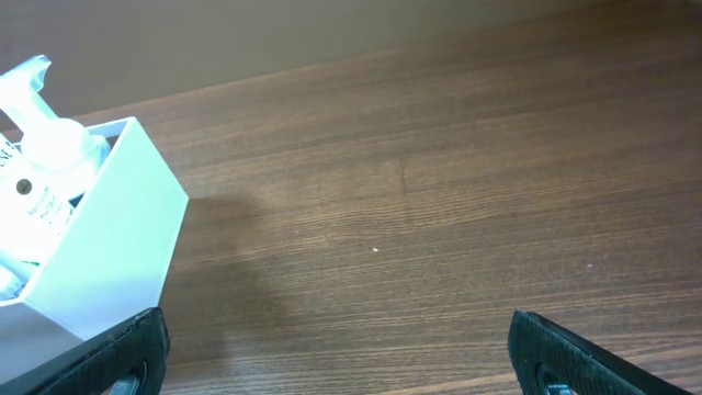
lateral offset of the bottle located at (64, 151) from the gripper fingers? Use cm.
left 20.7 centimeters

how far in front of the tool tip is the bottle located at (64, 151), along the approach
Use cm.
17.3 centimeters

